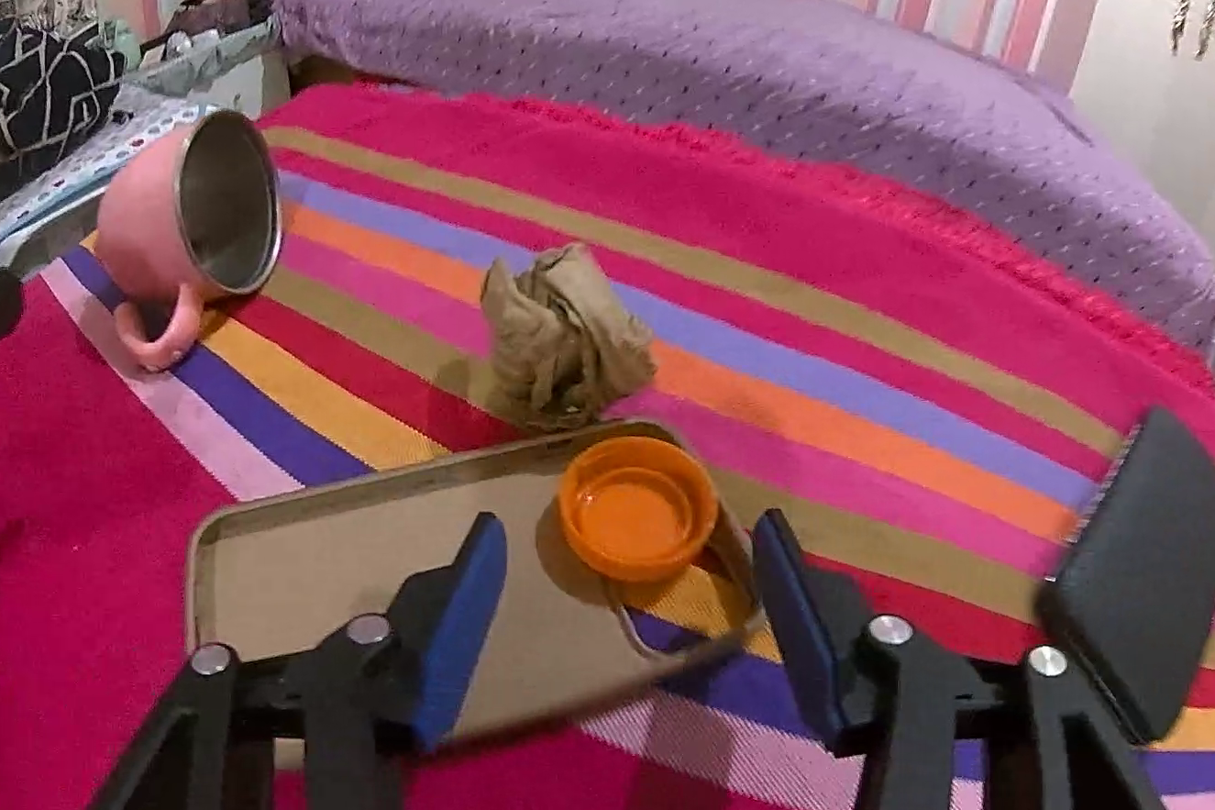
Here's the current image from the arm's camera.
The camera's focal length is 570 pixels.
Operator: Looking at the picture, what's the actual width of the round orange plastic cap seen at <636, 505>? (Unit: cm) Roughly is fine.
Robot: 4 cm
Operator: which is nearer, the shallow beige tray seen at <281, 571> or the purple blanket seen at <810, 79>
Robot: The shallow beige tray
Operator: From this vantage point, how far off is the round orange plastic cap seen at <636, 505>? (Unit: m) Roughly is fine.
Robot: 0.15 m
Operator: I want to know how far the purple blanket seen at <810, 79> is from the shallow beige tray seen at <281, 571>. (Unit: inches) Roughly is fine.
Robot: 33 in
